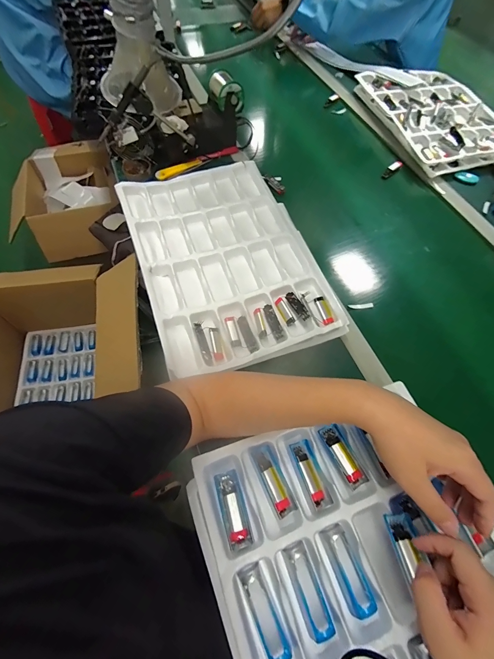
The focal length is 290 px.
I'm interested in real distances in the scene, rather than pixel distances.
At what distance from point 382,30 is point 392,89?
1.145ft

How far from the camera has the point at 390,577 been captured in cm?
33.3

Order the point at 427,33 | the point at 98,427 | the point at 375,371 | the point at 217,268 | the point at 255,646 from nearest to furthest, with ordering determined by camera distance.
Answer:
the point at 98,427 < the point at 255,646 < the point at 375,371 < the point at 217,268 < the point at 427,33

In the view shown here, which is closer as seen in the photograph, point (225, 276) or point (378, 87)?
point (225, 276)

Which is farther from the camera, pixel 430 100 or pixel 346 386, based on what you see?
pixel 430 100

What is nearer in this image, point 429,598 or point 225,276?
point 429,598

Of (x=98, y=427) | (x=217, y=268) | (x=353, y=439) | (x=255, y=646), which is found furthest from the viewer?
(x=217, y=268)

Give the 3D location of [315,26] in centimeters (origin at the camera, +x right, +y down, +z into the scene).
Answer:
(24.8, -109.1, 105.8)

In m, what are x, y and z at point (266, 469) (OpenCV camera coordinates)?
(0.025, 0.177, 0.372)

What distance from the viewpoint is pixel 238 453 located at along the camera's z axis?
0.379 meters

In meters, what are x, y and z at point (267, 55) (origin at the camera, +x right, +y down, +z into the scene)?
(0.082, -1.110, 1.192)

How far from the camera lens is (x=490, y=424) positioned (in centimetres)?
80.4

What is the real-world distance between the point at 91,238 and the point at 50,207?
0.253m

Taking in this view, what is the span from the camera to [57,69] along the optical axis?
1484 millimetres

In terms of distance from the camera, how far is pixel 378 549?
346mm

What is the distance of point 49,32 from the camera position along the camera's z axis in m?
1.399

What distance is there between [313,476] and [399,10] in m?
1.495

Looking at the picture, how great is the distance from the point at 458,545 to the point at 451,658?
8.0 cm

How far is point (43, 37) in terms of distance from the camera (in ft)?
4.573

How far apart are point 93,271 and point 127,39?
2.430 feet

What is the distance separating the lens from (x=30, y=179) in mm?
1255

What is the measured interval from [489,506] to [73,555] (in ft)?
1.137

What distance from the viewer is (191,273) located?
0.570 meters
